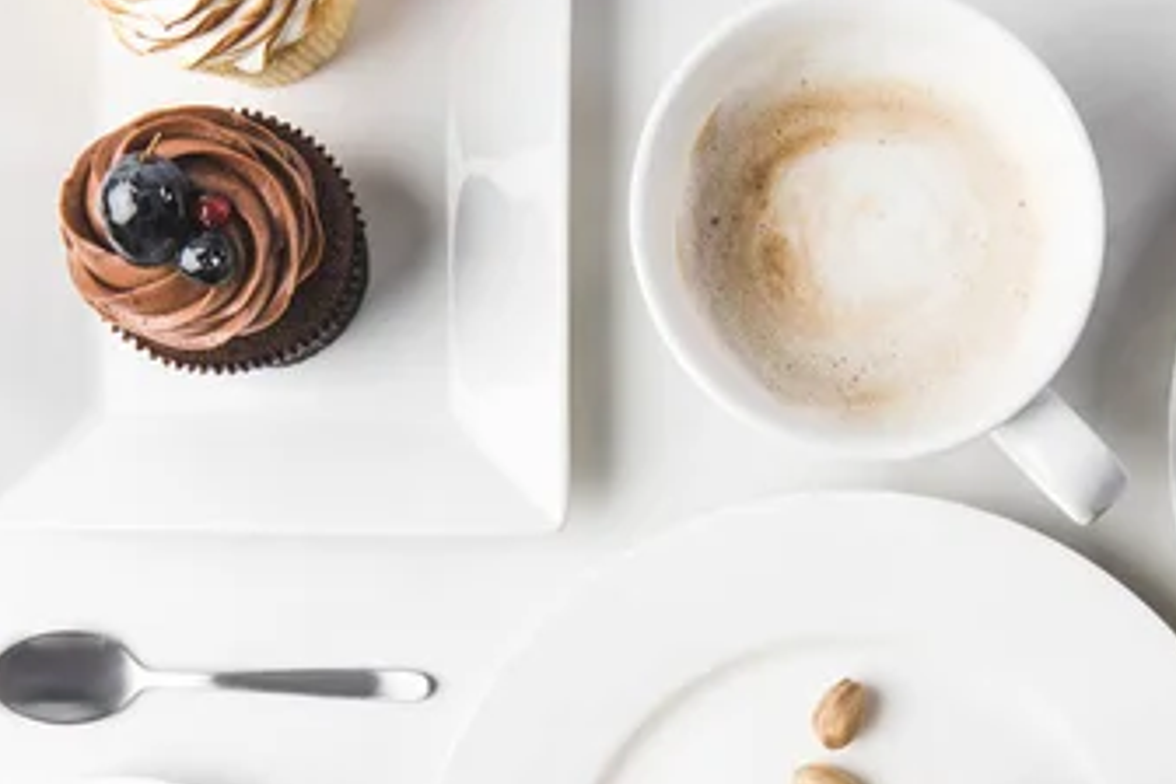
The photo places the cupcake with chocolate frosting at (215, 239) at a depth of 73.0 centimeters.
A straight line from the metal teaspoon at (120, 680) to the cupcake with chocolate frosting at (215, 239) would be 13.9 centimeters long.
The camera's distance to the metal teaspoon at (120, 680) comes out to 79.5 centimeters.
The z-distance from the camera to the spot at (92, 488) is 77.4 centimeters.
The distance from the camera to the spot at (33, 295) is 77.4 centimeters.
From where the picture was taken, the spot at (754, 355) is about 75.1 centimeters away.
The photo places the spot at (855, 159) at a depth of 75.9 centimeters.
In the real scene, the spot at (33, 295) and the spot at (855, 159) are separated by 22.8 centimeters, point to point.
